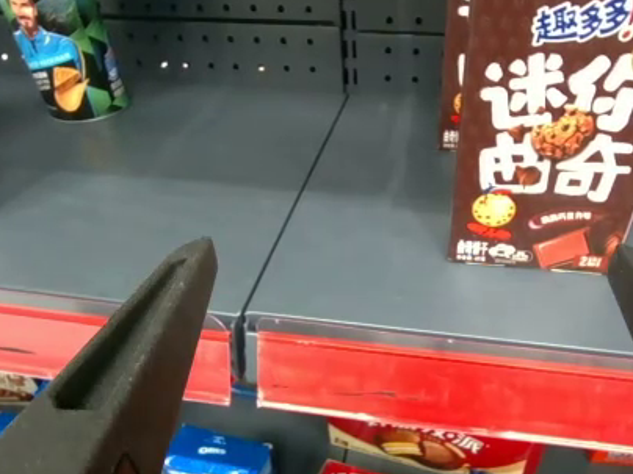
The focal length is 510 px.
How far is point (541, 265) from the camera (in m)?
0.282
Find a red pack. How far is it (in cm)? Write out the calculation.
Pixel: (495, 462)
Opposite edges: (331, 439), (534, 469)
Size in pixels = √((534 − 331)² + (469 − 439)²) = 205 px
Physical size ≈ 24.2 cm
Depth = focal length × physical size ÷ size in pixels = 510 × 24.2 ÷ 205 = 60.2 cm
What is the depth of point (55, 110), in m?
0.422
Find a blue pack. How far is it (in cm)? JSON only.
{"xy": [217, 466], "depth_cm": 49.7}
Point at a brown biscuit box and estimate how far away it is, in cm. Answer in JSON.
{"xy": [578, 55], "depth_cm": 20.9}
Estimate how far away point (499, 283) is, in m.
0.278
